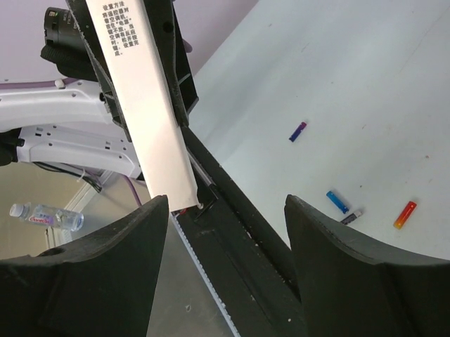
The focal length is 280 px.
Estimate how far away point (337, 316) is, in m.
0.080
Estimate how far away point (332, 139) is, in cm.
49.0
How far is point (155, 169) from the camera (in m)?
0.171
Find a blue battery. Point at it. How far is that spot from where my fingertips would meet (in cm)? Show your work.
Where the fingertips would meet: pixel (225, 201), depth ≈ 14.9 cm
Blue battery: pixel (330, 194), depth ≈ 45.1 cm
Forward = object depth - fingertip depth = 45.1 - 14.9 = 30.2 cm
Right of the fingertips ≈ 17.0 cm
Down from the fingertips ≈ 2.4 cm
Distance = sqrt(forward^2 + right^2 + down^2) = sqrt(30.2^2 + 17.0^2 + 2.4^2) = 34.7 cm
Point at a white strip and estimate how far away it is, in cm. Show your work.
Location: (135, 66)
Edges: (122, 108), (168, 93)
Apparent size = sqrt((168 - 122)^2 + (108 - 93)^2) = 48 px
Real size ≈ 2.9 cm
Depth = focal length * real size / apparent size = 280 * 2.9 / 48 = 16.9 cm
